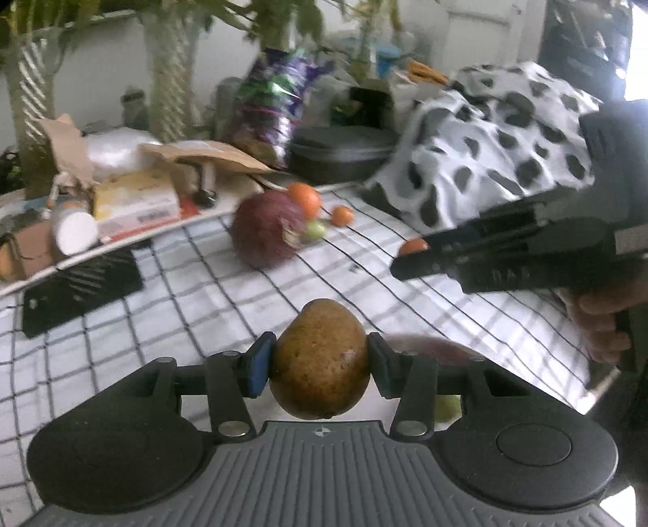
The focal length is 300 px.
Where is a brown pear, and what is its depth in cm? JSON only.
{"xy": [320, 359], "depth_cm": 11.5}
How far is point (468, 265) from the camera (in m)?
0.132
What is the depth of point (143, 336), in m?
0.215
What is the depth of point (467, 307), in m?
0.293
